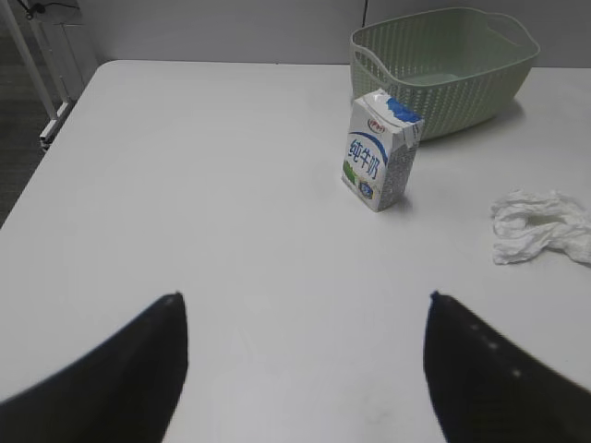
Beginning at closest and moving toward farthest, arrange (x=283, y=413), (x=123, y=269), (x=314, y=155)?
1. (x=283, y=413)
2. (x=123, y=269)
3. (x=314, y=155)

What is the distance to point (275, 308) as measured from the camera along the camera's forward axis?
39.8 cm

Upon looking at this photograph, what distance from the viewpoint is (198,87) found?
0.636 metres

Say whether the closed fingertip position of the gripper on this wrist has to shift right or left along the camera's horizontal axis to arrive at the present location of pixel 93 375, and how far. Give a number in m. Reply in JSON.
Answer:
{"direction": "left", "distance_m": 0.038}

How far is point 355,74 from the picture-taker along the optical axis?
57.2 cm

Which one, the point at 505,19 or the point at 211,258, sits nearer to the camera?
the point at 211,258

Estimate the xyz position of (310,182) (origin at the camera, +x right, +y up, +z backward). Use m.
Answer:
(0.014, 0.030, -0.510)

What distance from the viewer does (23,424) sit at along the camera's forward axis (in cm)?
6.5

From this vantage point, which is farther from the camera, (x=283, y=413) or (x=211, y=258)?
(x=211, y=258)

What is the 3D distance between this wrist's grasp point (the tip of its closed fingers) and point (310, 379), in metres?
0.257

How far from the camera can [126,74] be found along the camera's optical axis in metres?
0.651

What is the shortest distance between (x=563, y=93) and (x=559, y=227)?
0.293 metres

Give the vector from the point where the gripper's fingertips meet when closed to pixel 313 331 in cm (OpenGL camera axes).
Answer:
(1.1, -7.2, -26.4)

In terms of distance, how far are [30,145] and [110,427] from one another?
1756mm

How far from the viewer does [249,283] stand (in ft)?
1.359

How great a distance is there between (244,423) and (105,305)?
0.522ft

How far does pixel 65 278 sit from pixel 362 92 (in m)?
0.391

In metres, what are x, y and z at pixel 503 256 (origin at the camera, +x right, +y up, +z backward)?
(0.201, -0.046, -0.447)

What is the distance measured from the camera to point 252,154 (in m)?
0.539

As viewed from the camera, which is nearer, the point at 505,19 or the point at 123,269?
the point at 123,269

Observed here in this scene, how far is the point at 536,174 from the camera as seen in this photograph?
0.529 meters

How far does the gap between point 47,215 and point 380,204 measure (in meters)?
0.340

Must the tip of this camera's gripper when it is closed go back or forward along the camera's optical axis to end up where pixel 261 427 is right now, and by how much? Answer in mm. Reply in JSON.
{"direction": "forward", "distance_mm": 211}

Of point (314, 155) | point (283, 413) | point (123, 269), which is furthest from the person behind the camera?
point (314, 155)

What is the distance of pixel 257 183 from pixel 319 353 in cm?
21.0

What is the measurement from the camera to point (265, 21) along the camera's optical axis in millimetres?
651

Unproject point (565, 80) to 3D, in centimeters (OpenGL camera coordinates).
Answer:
(39.4, 18.9, -67.4)
